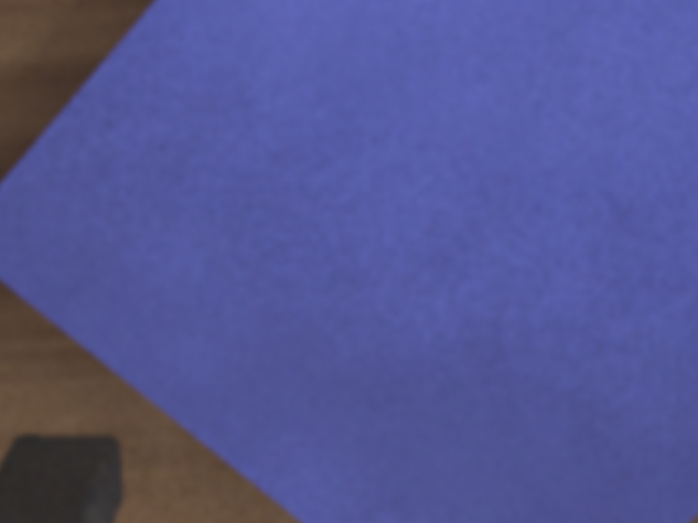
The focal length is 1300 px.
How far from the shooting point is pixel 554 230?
6.56 inches

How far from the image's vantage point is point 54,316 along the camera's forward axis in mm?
178

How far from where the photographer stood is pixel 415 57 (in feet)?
0.524

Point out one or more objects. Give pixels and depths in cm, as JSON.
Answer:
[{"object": "tile", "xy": [494, 183], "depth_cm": 16.5}]

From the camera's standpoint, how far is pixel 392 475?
18.3cm

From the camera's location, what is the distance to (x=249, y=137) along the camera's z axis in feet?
0.544
